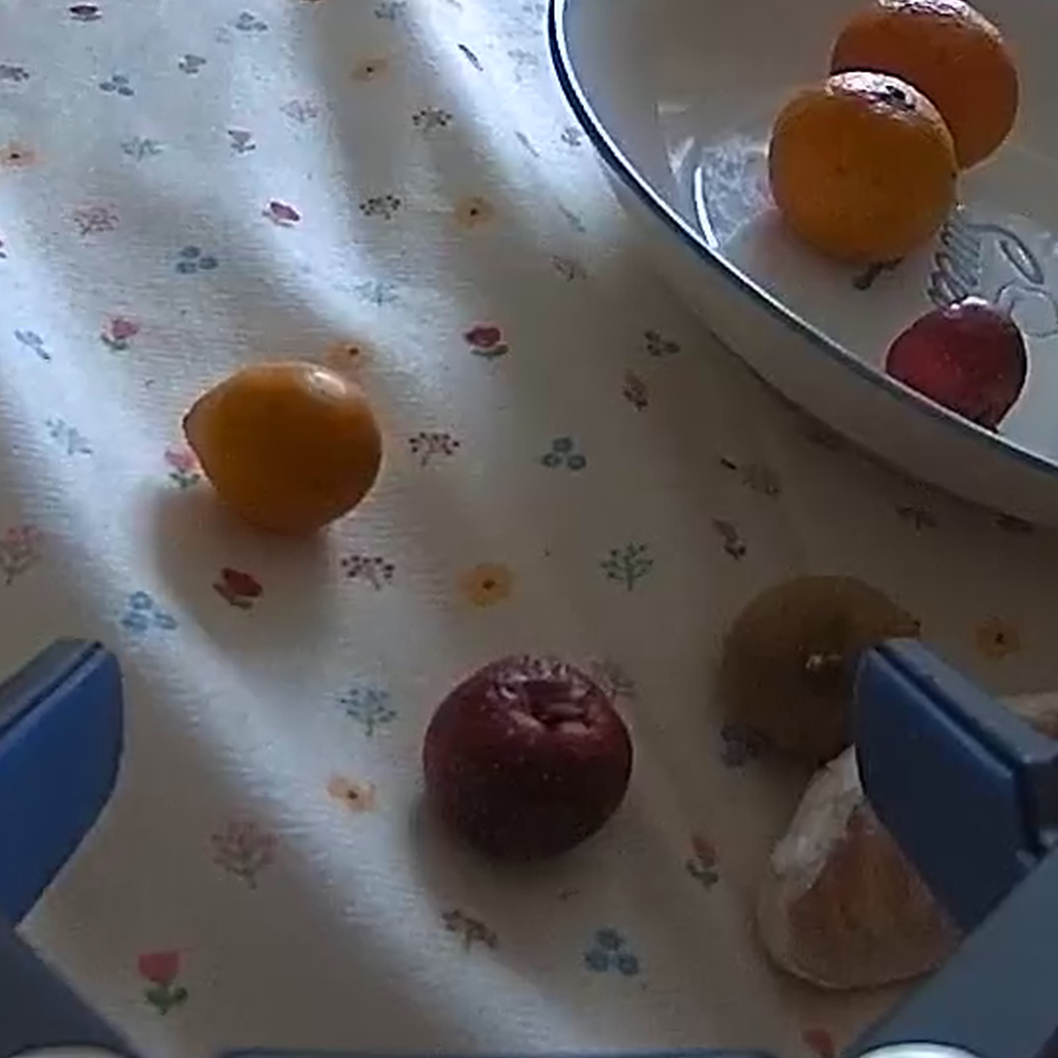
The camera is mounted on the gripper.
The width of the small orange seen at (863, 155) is 3.8 cm.
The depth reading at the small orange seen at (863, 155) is 27.6 cm.
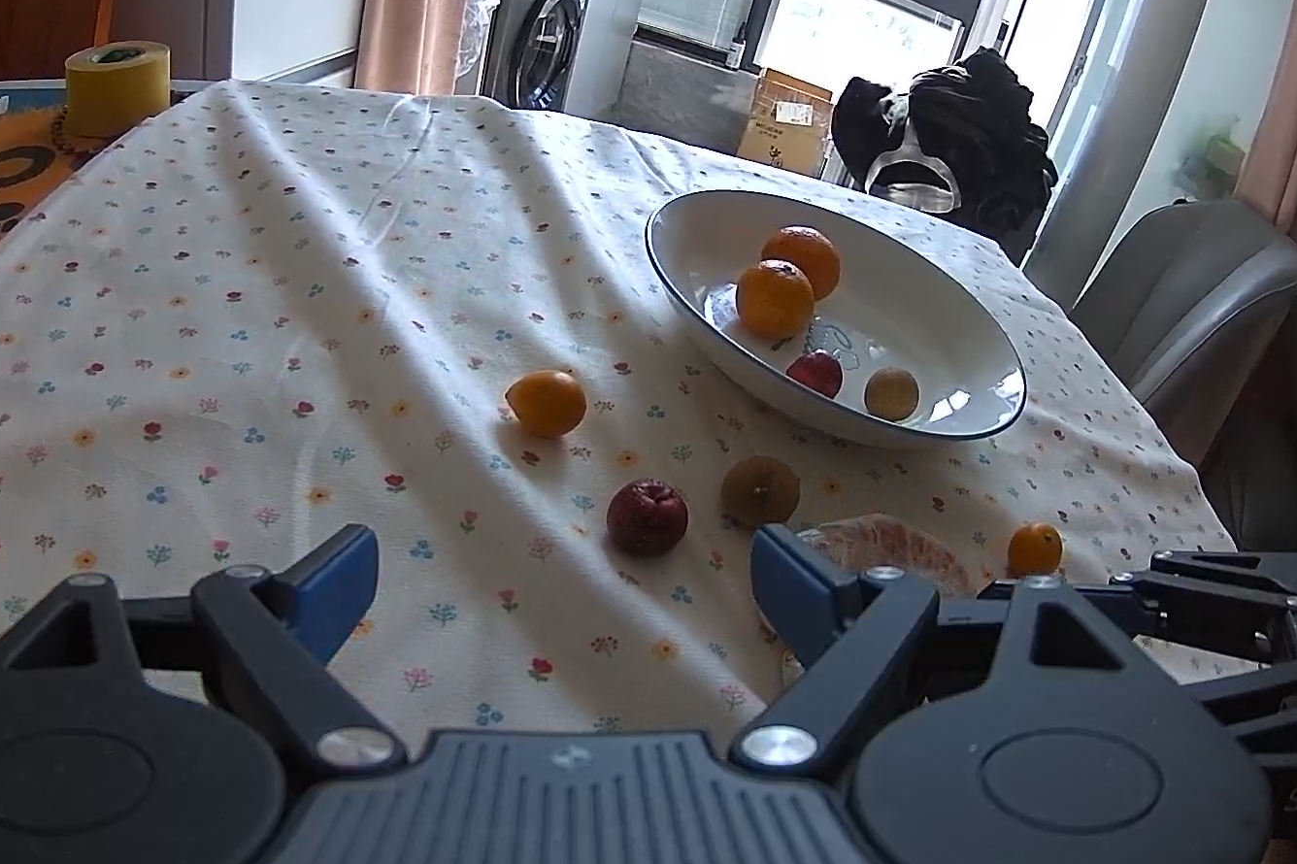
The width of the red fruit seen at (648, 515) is 2.6 cm.
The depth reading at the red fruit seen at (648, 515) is 22.4 cm.
